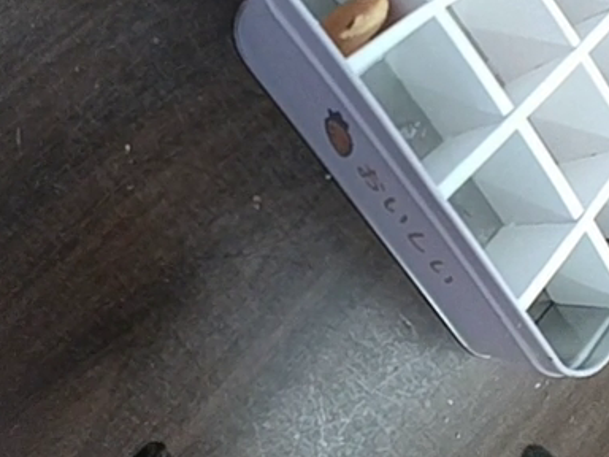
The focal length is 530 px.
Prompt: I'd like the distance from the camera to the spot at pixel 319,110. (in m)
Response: 0.168 m

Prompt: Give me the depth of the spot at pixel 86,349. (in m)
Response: 0.170 m

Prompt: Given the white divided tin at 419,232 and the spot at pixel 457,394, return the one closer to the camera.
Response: the white divided tin at 419,232

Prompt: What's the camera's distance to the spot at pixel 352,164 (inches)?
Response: 6.9 in

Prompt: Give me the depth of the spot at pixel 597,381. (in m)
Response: 0.236 m

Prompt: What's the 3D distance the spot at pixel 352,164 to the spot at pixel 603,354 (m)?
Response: 0.113 m

